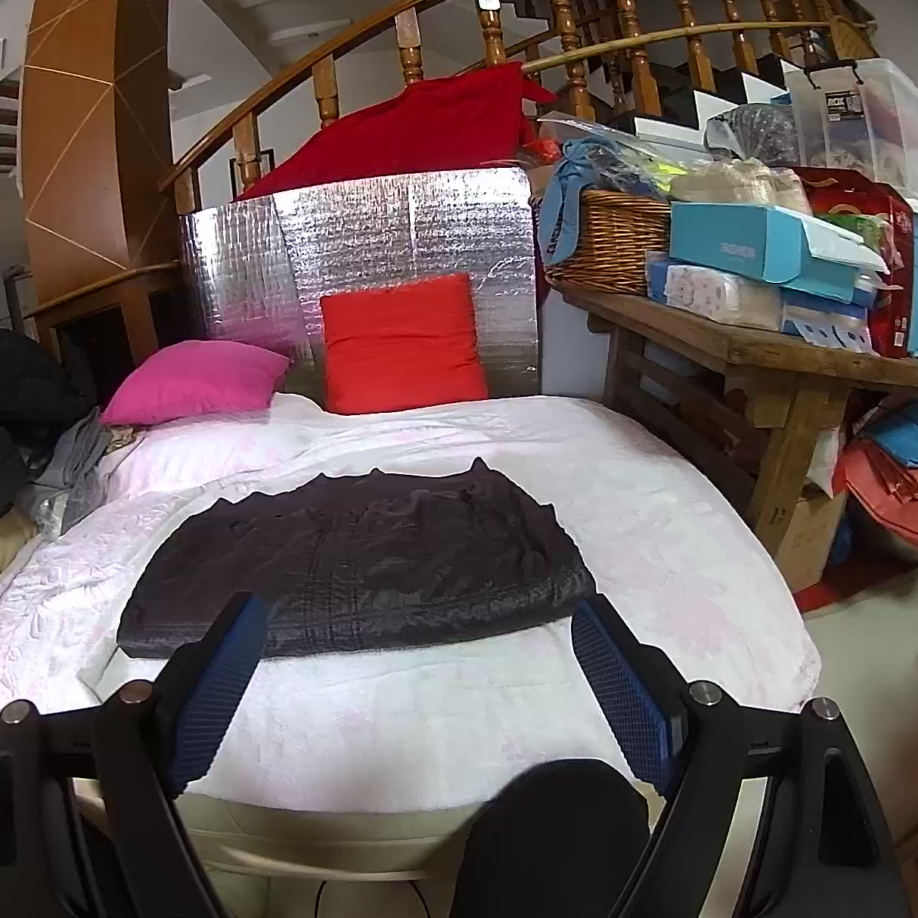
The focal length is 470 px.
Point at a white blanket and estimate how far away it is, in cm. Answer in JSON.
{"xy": [420, 728], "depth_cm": 37.4}
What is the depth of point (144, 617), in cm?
44.3
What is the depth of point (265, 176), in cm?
108.5
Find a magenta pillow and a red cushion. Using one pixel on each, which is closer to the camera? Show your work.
Magenta pillow: pixel (188, 376), depth ≈ 88.8 cm
Red cushion: pixel (398, 345), depth ≈ 116.0 cm
Compare the depths: 88.8 < 116.0
Closer to the camera: magenta pillow
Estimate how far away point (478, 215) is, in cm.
112.0
